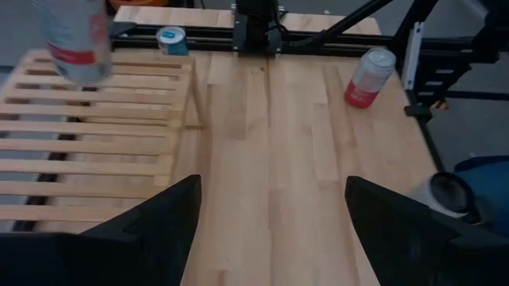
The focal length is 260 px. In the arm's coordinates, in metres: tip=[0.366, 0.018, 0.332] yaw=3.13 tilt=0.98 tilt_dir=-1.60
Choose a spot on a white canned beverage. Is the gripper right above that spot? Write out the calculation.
White canned beverage: pixel (73, 19)
Going straight down, the gripper lands: below the picture
Offset right in the picture: about -0.176 m
Offset up in the picture: about 0.183 m
Picture right, in the arm's axes = (cos(yaw), sin(yaw)) = (cos(3.13), sin(3.13)) = (-1.000, 0.012)
Picture up, in the arm's axes = (-sin(yaw), cos(yaw)) = (-0.012, -1.000)
Move = offset right * picture right + offset up * picture up = -0.176 * (-1.000, 0.012) + 0.183 * (-0.012, -1.000) = (0.174, -0.185) m
Target = tip + move = (0.366, 0.018) + (0.174, -0.185) = (0.540, -0.167) m
Length of the move = sqrt(0.174^2 + (-0.185)^2) = 0.254 m
Lined up (within 0.02 m)? 0.254 >= 0.02, so no
